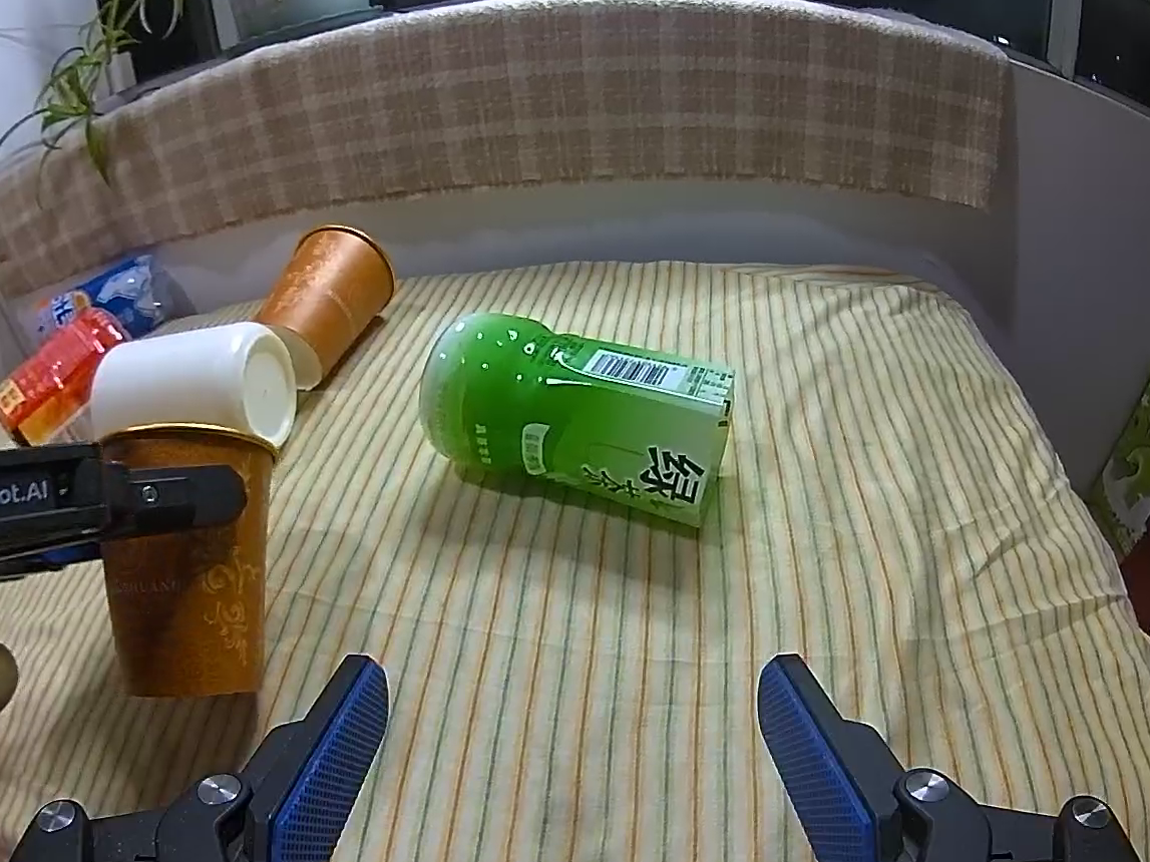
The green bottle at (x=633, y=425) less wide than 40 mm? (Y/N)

N

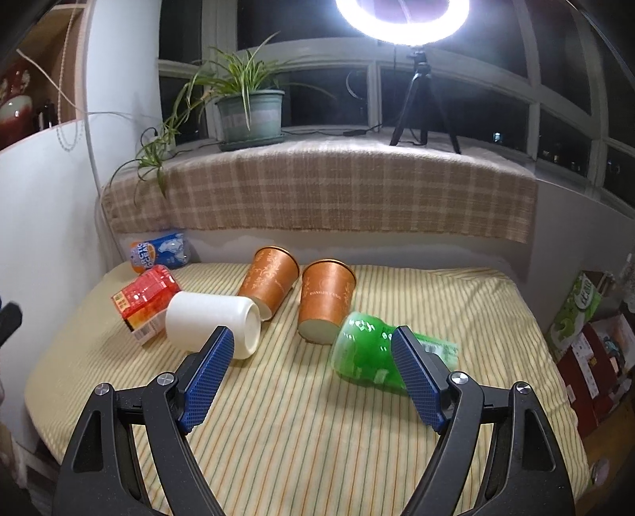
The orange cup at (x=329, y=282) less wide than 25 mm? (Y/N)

N

